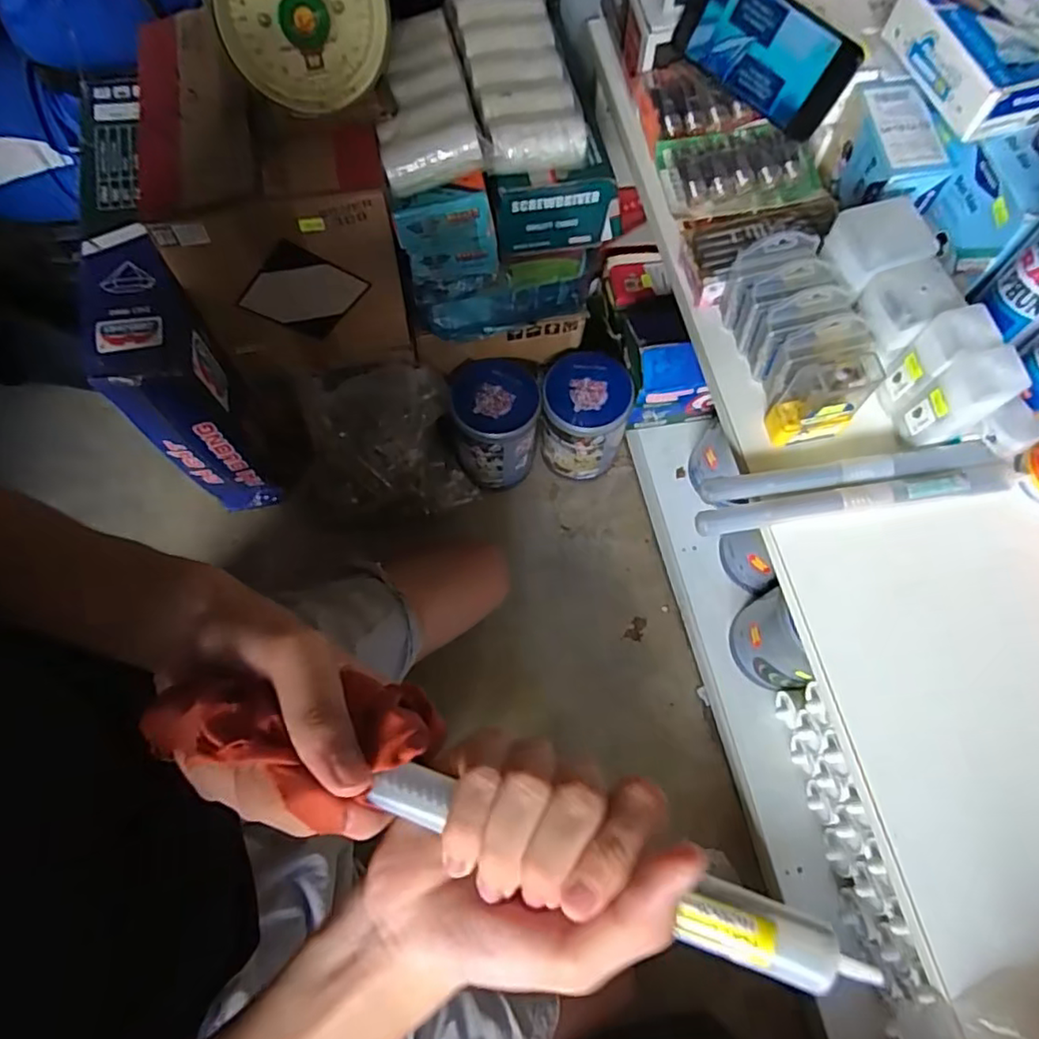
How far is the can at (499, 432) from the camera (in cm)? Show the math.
Edges: (493, 358), (493, 491)
Actual size ≈ 18.2 cm
Size in the image = 491 - 358 = 133 px
Focal length ≈ 620 px
Distance from the camera = focal length * actual size / size in the image = 620 * 18.2 / 133 = 84.8 cm
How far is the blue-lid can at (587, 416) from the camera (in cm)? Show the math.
Edges: (583, 350), (583, 482)
Actual size ≈ 18.0 cm
Size in the image = 482 - 350 = 132 px
Distance from the camera = focal length * actual size / size in the image = 620 * 18.0 / 132 = 84.5 cm
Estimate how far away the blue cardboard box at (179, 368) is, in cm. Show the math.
Edges: (83, 241), (246, 510)
Actual size ≈ 37.3 cm
Size in the image = sqrt((246 - 83)^2 + (510 - 241)^2) = 315 px
Distance from the camera = focal length * actual size / size in the image = 620 * 37.3 / 315 = 73.4 cm
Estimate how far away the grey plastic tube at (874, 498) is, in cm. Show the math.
Edges: (694, 526), (1016, 474)
Actual size ≈ 26.5 cm
Size in the image = sqrt((1016 - 694)^2 + (526 - 474)^2) = 326 px
Distance from the camera = focal length * actual size / size in the image = 620 * 26.5 / 326 = 50.4 cm
